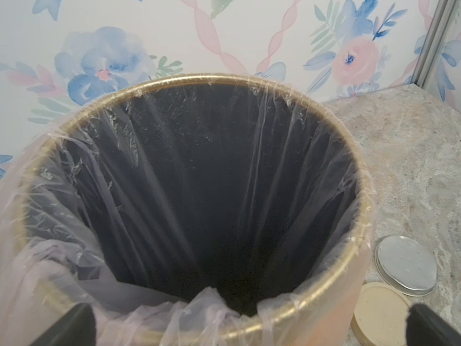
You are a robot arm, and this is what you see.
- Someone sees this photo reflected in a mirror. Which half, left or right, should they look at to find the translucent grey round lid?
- Left.
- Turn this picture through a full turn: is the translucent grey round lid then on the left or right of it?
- Right.
